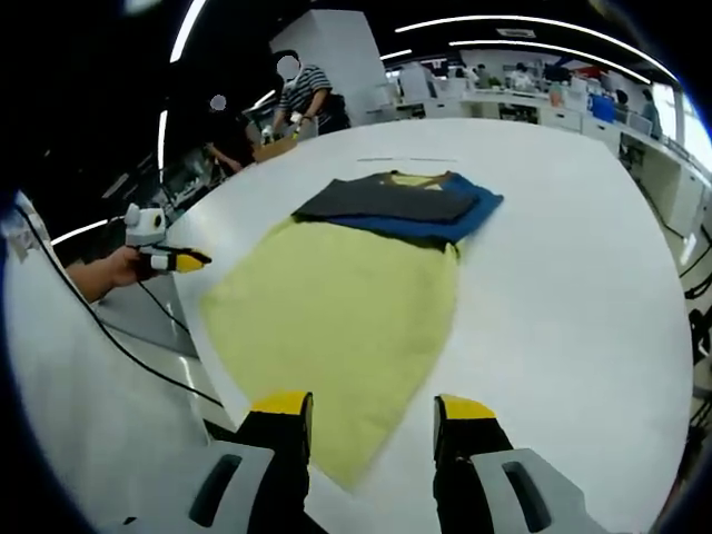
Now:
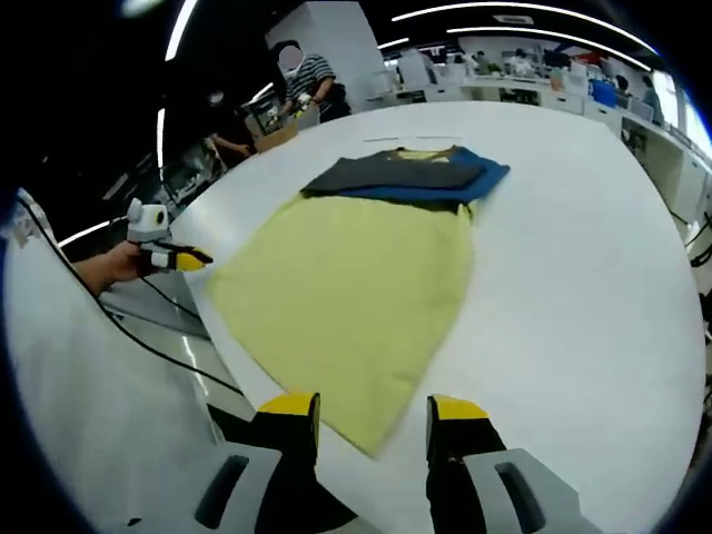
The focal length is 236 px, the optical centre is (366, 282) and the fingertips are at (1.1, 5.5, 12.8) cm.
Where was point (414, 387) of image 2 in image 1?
[391, 429]
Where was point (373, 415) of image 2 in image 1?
[352, 454]
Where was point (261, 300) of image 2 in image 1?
[252, 328]
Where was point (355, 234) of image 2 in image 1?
[342, 268]
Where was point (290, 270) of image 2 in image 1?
[280, 300]
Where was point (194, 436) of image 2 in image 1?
[189, 446]
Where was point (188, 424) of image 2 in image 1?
[185, 437]
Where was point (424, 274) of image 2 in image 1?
[407, 317]
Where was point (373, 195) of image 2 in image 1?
[363, 225]
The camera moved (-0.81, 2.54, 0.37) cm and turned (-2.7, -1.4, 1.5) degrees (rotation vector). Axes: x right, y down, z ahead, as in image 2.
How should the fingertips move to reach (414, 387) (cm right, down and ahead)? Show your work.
In image 1: (391, 429)
Lens distortion: too large to triangulate
Estimated depth ≈ 13.9 cm
Right of the camera ≈ 3.1 cm
Down from the camera ≈ 6.8 cm
From the fingertips = (right, down, depth) - fingertips = (3.1, 6.8, 13.9) - (1.1, 5.5, 12.8) = (2.0, 1.3, 1.1) cm
Would the fingertips close on that exact spot? maybe
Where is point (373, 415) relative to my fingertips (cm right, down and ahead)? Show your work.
In image 1: (352, 454)
Lens distortion: too large to triangulate
Estimated depth ≈ 13.5 cm
Right of the camera ≈ 0.5 cm
Down from the camera ≈ 8.6 cm
From the fingertips = (right, down, depth) - fingertips = (0.5, 8.6, 13.5) - (1.1, 5.5, 12.8) = (-0.6, 3.1, 0.7) cm
Would the fingertips close on that exact spot? no
